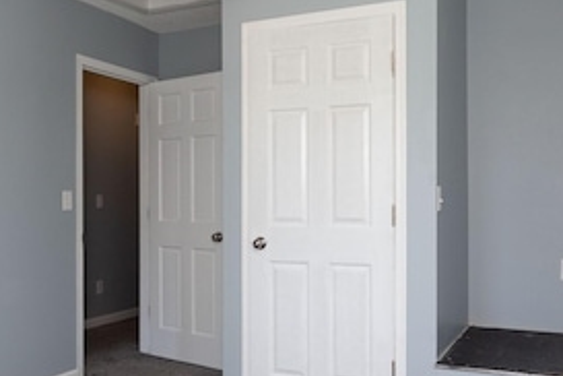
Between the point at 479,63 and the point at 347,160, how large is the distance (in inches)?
52.0

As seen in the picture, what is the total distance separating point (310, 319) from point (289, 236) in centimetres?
44

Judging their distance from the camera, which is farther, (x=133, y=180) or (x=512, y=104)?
(x=133, y=180)

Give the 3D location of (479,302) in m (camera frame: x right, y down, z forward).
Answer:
(1.22, 0.71, 3.92)

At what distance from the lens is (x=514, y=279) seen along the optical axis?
385 centimetres

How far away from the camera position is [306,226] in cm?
329

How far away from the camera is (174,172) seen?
451 cm

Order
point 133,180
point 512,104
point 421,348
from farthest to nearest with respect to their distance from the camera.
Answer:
point 133,180 > point 512,104 > point 421,348

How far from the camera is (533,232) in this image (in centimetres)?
382

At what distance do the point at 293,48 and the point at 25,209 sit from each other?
5.98 ft

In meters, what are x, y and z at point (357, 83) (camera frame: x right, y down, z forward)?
(0.38, -0.52, 3.18)

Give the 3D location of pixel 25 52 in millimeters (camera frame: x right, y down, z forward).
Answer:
(-1513, -794, 3671)

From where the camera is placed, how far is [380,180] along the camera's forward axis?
315 centimetres

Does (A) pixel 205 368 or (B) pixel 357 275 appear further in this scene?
(A) pixel 205 368

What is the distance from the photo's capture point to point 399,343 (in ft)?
10.1

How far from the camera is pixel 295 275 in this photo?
3.31 m

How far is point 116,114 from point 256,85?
119 inches

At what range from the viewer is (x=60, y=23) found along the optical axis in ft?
12.9

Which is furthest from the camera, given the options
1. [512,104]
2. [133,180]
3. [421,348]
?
[133,180]

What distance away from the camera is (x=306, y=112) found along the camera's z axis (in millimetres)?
3289

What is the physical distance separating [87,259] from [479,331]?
3.49 metres

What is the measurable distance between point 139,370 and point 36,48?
7.18 ft
